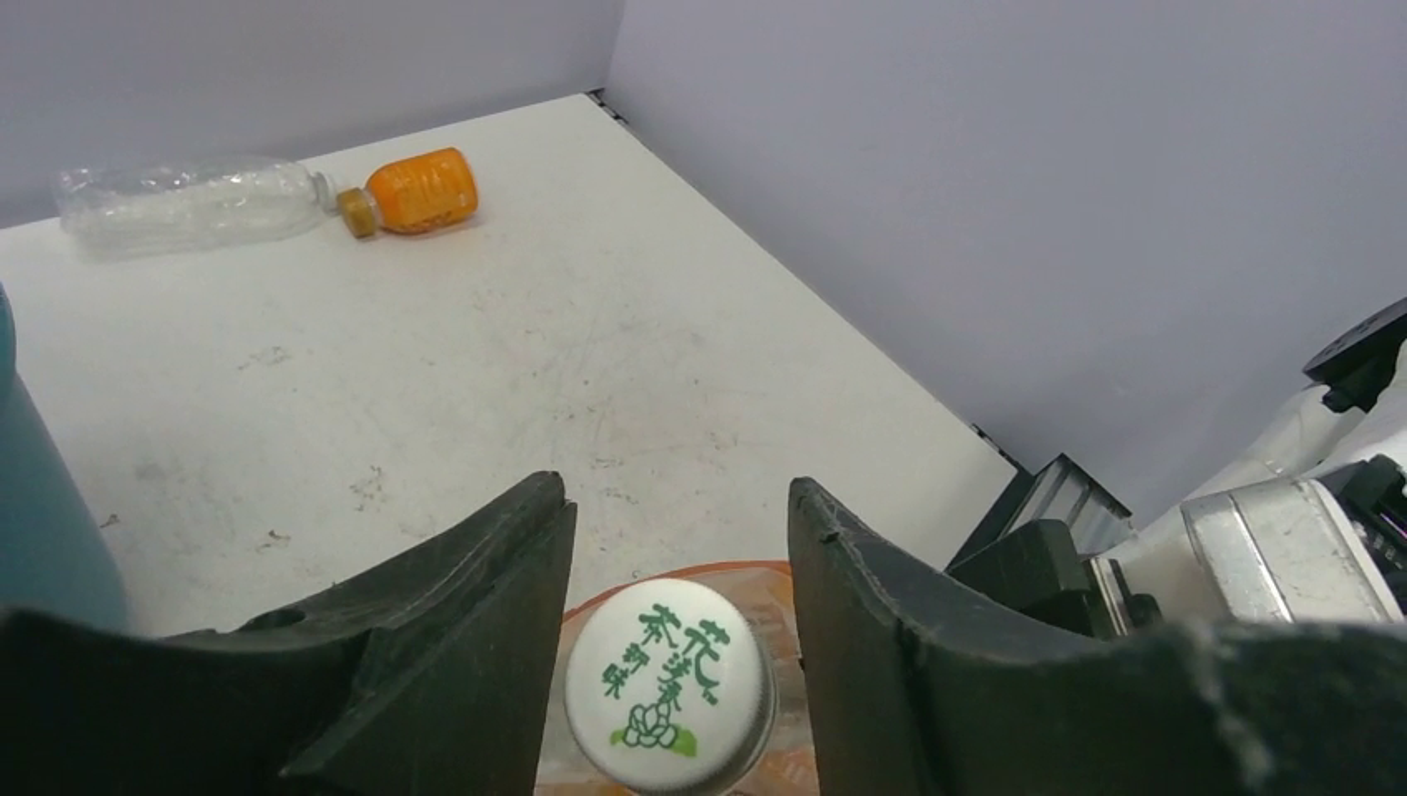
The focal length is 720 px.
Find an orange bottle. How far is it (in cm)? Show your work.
Pixel: (417, 198)
Opposite edges: (343, 216), (474, 179)
Apparent size = √((474 - 343)² + (216 - 179)²) = 136 px
Actual size ≈ 12.0 cm
Distance = focal length × actual size / apparent size = 720 × 12.0 / 136 = 63.5 cm
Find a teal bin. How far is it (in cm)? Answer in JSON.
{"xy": [60, 579], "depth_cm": 28.9}
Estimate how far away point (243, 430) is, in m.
0.516
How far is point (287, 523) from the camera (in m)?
0.488
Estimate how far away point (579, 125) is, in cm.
87.4
